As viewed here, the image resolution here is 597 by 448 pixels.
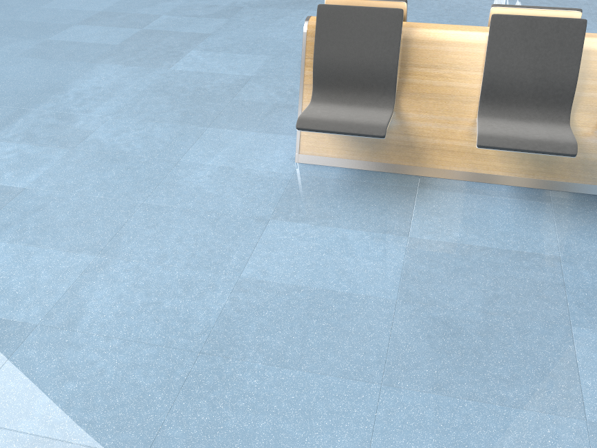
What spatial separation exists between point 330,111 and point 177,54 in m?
2.53

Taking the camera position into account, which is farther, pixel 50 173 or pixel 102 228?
pixel 50 173

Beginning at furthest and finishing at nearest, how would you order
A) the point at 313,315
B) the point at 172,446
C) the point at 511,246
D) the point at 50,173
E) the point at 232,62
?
the point at 232,62 > the point at 50,173 > the point at 511,246 > the point at 313,315 > the point at 172,446

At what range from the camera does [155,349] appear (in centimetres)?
251

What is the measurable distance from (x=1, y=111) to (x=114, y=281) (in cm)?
235

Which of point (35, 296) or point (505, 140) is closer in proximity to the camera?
point (35, 296)

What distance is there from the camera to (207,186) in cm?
356

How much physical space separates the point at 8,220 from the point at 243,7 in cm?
420

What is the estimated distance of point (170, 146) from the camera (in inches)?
157

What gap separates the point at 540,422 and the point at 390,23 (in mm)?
2228

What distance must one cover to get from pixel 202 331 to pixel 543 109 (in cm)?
219

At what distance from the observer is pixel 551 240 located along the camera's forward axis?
3049 mm

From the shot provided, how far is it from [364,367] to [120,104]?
305 centimetres

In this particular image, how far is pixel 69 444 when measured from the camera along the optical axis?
2150 millimetres

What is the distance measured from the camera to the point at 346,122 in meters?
3.28

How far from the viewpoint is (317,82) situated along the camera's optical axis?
358 cm

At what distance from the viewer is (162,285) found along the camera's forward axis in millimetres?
2840

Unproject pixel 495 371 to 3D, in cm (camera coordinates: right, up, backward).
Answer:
(77, -57, -236)

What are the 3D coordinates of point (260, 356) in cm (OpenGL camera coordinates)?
(-15, -53, -246)

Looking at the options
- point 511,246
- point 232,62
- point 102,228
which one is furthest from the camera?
point 232,62

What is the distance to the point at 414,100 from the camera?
3511 millimetres

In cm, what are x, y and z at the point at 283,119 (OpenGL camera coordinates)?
(-10, 74, -429)

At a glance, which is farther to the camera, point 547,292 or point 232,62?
point 232,62
